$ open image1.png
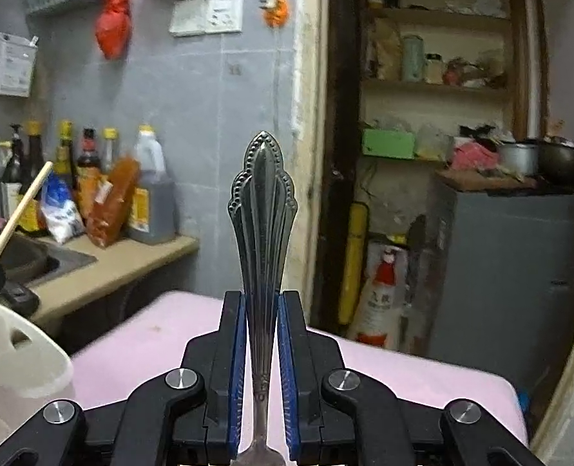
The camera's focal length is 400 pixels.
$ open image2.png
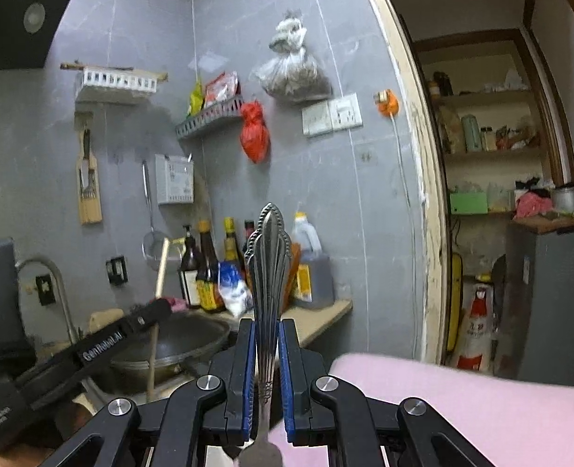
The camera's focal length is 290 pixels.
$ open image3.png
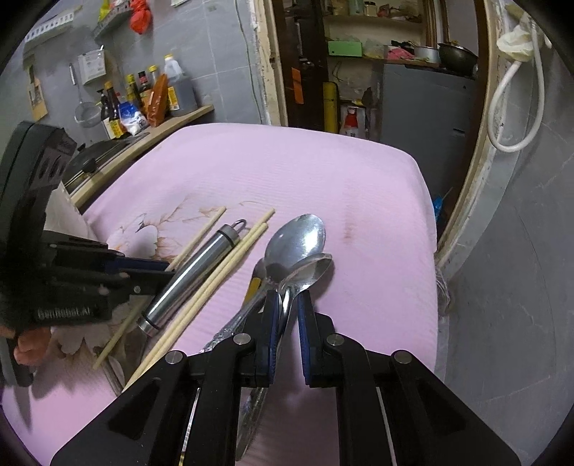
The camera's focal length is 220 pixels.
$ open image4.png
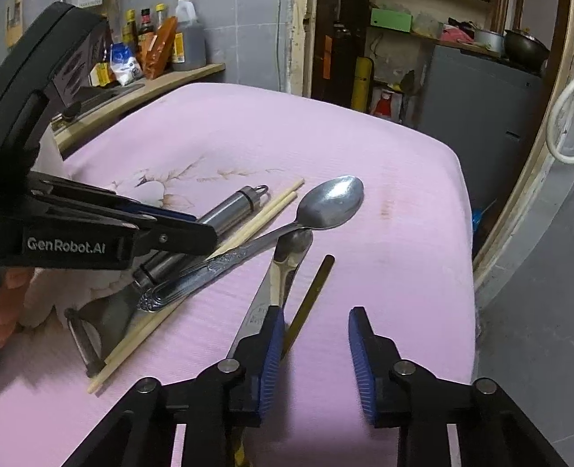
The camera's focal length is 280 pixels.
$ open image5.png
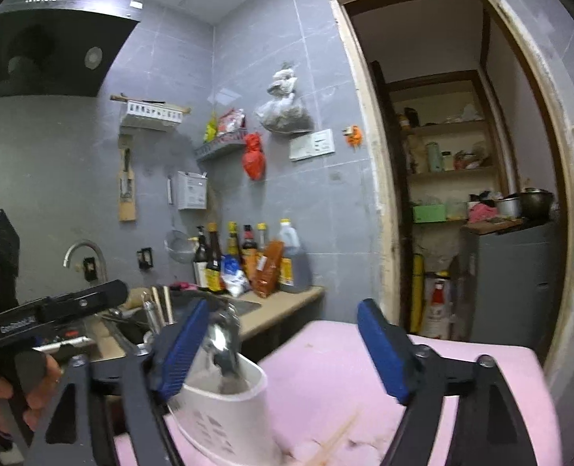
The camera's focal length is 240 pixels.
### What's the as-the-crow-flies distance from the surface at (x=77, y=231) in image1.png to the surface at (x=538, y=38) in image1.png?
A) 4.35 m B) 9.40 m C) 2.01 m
C) 2.01 m

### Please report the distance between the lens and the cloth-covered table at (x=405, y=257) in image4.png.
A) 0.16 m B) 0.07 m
A) 0.16 m

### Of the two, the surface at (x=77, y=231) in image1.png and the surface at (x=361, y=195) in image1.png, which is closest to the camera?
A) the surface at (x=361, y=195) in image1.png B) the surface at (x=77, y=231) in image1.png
B) the surface at (x=77, y=231) in image1.png

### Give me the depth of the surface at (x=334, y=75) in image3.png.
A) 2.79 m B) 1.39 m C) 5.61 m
B) 1.39 m

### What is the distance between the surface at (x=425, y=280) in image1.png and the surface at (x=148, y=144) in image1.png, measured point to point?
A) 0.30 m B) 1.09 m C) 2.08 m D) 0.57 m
B) 1.09 m

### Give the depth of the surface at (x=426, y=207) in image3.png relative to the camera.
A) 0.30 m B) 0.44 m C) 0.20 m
C) 0.20 m

